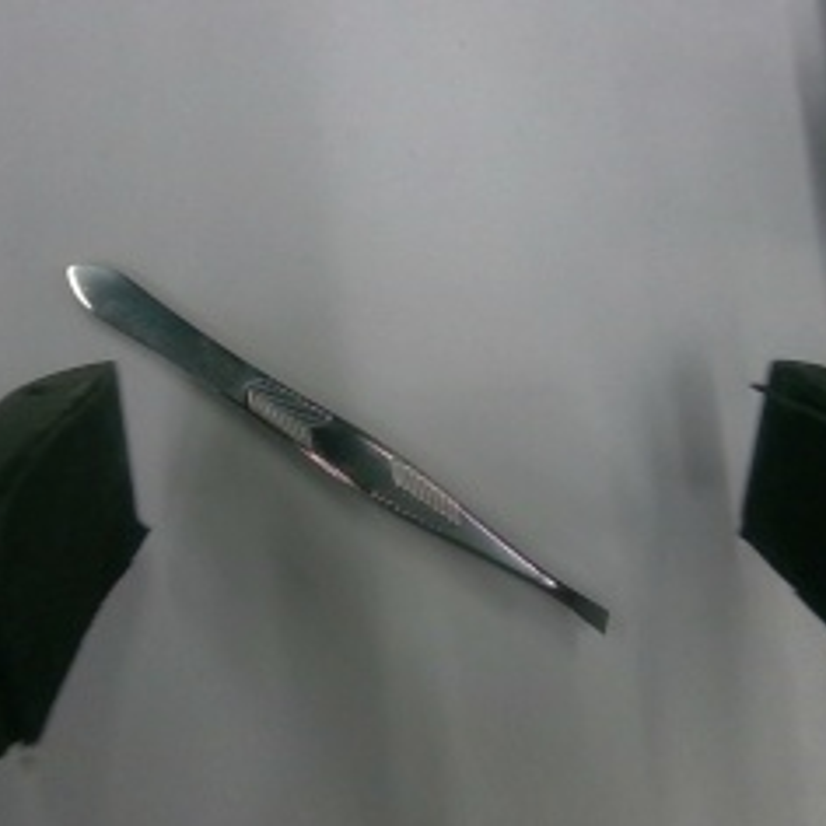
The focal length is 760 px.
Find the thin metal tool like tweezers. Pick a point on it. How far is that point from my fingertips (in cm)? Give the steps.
Where the fingertips would meet: at (443, 463), depth ≈ 11.2 cm
Thin metal tool like tweezers: at (351, 456), depth ≈ 10.4 cm
Ahead = object depth − fingertip depth = 10.4 − 11.2 = -0.8 cm
Right of the fingertips ≈ -1.3 cm
Down from the fingertips ≈ -0.1 cm
Distance = √(ahead² + right² + down²) = √((-0.8)² + (-1.3)² + (-0.1)²) = 1.5 cm
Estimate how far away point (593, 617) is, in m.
0.106
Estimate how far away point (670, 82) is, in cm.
11.0
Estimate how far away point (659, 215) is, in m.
0.109
